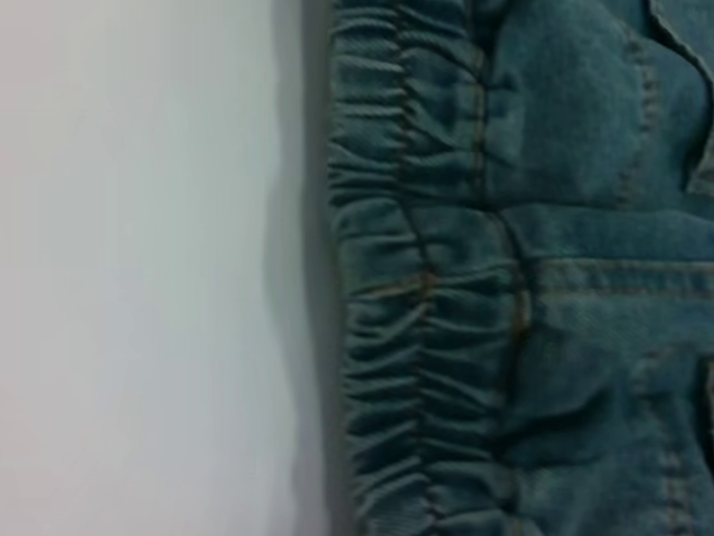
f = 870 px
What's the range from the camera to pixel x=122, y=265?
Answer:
Estimated at 178 mm.
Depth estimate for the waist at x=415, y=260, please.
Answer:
Depth: 208 mm.
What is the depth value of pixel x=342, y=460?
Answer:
Roughly 203 mm from the viewpoint.
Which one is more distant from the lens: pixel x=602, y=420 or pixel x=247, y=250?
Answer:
Pixel x=602, y=420 is the more distant one.
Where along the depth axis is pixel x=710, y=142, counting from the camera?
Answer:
277 mm or so.
